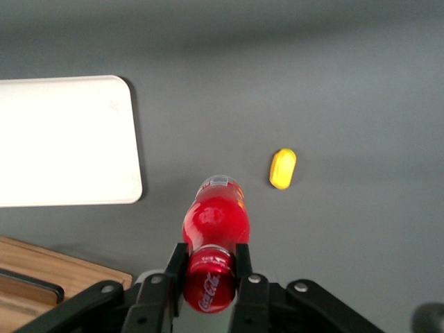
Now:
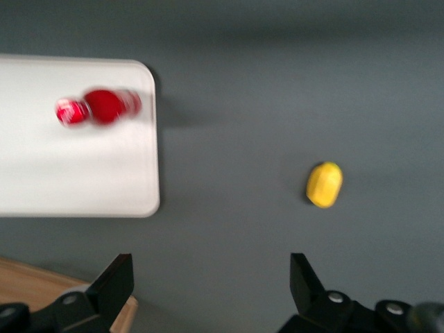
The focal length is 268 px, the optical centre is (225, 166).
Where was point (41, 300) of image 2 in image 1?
[52, 273]
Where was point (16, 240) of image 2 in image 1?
[33, 227]
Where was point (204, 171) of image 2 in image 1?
[178, 162]
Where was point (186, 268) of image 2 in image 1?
[171, 247]
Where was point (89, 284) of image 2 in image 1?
[92, 263]
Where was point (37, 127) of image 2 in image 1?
[42, 134]
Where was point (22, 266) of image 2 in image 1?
[39, 248]
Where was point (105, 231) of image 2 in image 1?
[101, 217]
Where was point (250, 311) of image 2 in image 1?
hidden
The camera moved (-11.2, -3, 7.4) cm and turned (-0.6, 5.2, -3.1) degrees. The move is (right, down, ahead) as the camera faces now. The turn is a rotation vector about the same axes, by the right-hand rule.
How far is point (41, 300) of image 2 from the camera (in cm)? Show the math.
Same point in image 1: (52, 273)
Lens distortion: small
Without the rotation = (52, 273) rotated by (0.6, -5.2, 3.1) degrees = (10, 266)
Disparity in y = 266 - 300 = -34 px
Pixels from centre = 266 - 166 = 100 px
Depth = (focal length × move down - pixels from centre × move ahead) / disparity = (268 × (-3) - 100 × 7.4) / (-34) = (-804 - 740) / (-34) = -1544 / (-34) = 45.4 cm
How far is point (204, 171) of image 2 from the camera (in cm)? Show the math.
Same point in image 1: (178, 162)
Lens distortion: small
Without the rotation = (178, 162) rotated by (0.6, -5.2, 3.1) degrees = (153, 156)
Disparity in x = 153 - 204 = -51 px
Pixels from centre = 153 - 225 = -72 px
Depth = (focal length × move right - pixels from centre × move ahead) / disparity = (268 × (-11.2) - (-72) × 7.4) / (-51) = (-3001.6 - (-532.8)) / (-51) = -2468.8 / (-51) = 48.4 cm
